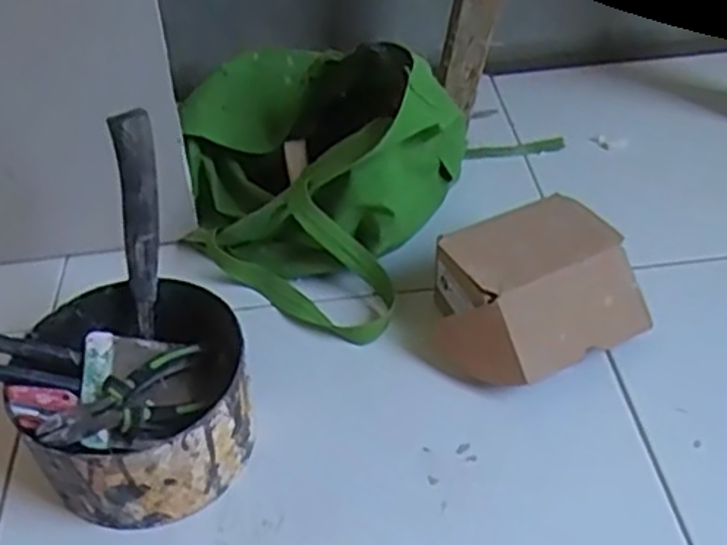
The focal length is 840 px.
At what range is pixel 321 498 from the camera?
63.1 centimetres

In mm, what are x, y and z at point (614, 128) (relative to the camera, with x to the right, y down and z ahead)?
(296, -170, 987)

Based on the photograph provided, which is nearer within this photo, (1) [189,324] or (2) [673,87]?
(1) [189,324]

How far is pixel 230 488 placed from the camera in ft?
2.11

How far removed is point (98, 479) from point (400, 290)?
1.045 ft

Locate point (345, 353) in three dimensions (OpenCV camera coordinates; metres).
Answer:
(-0.016, 0.071, 0.735)

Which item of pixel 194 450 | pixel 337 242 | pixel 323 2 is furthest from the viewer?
pixel 323 2

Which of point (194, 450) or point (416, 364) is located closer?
point (194, 450)

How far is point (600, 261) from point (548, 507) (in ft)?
0.69

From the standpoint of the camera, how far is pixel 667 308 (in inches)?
29.36

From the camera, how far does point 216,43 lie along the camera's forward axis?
1030 millimetres

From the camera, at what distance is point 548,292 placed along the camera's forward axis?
0.69 m

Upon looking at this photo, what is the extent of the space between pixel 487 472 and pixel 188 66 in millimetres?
639

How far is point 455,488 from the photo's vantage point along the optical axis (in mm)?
640

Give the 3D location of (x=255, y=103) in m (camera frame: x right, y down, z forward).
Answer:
(-0.111, -0.174, 0.866)

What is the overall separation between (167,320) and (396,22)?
52.4 centimetres

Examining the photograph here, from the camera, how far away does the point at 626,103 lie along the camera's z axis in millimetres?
1014

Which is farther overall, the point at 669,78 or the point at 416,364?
the point at 669,78

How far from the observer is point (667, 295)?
29.69 inches

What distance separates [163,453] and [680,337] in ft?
1.45

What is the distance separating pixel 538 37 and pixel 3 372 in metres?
0.76

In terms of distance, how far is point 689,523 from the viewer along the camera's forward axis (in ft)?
1.99

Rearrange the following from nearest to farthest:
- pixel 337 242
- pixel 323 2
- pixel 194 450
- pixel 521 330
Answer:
1. pixel 194 450
2. pixel 521 330
3. pixel 337 242
4. pixel 323 2
